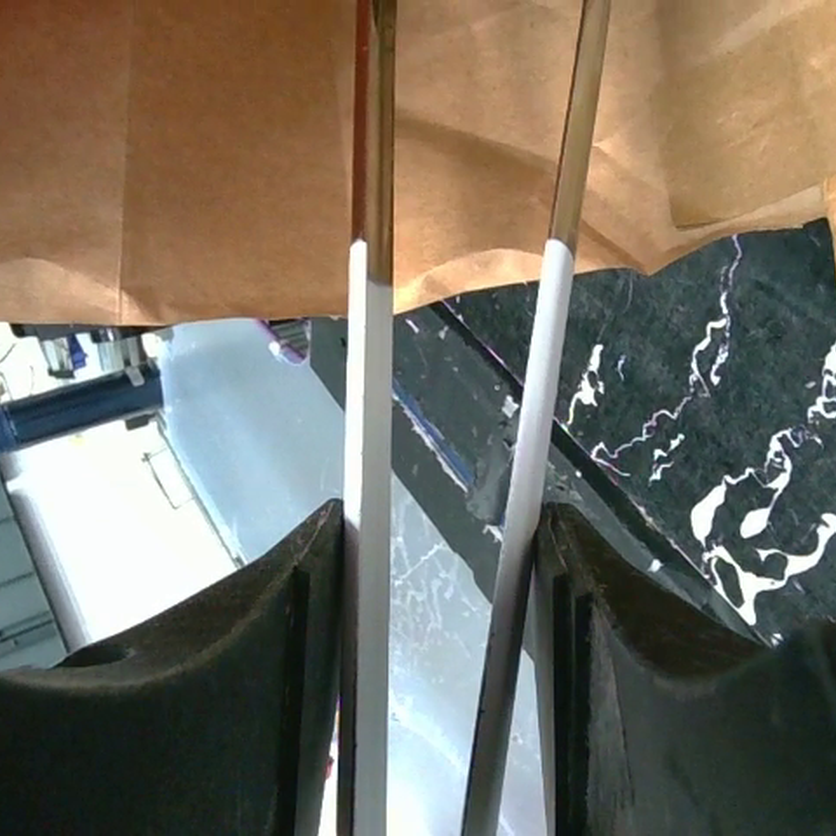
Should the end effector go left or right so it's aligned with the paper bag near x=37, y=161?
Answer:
Left.
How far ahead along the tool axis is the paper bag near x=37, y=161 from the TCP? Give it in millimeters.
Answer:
74mm.
